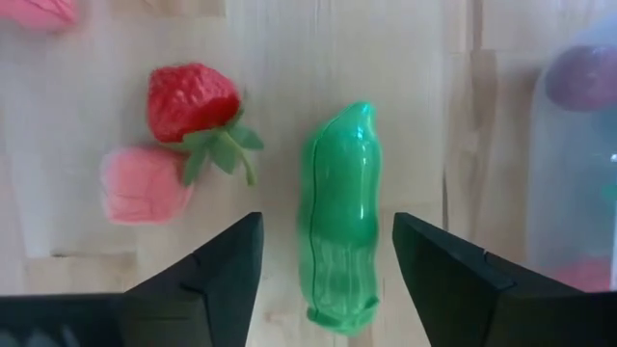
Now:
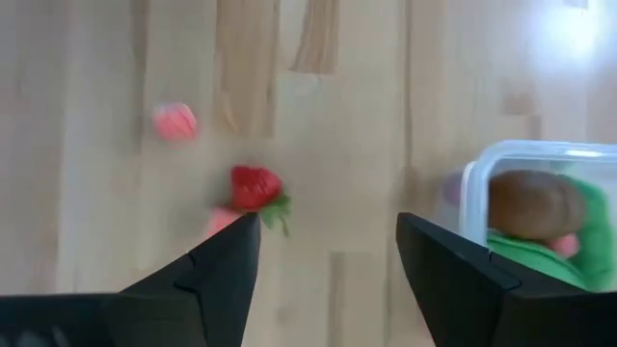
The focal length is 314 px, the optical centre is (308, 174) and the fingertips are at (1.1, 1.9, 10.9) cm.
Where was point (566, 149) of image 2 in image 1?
out of view
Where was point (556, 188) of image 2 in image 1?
out of view
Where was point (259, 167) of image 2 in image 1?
[204, 66]
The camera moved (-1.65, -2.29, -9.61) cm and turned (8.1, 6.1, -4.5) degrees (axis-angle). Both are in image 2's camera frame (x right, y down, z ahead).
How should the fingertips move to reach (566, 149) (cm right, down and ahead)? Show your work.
Match in image 1: out of view, so can't triangulate
Estimated depth: about 21.0 cm
Right of the camera: about 17.5 cm
Down from the camera: about -1.7 cm
From the fingertips = (right, down, depth) - fingertips = (17.5, -1.7, 21.0) - (1.1, 1.9, 10.9) = (16.4, -3.6, 10.1) cm
Would closing now pinch that exact spot? no
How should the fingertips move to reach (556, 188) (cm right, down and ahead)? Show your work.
Match in image 1: out of view, so can't triangulate
Estimated depth: about 21.2 cm
Right of the camera: about 17.0 cm
Down from the camera: about 0.9 cm
From the fingertips = (right, down, depth) - fingertips = (17.0, 0.9, 21.2) - (1.1, 1.9, 10.9) = (15.9, -1.0, 10.3) cm
Would closing now pinch that exact spot? no
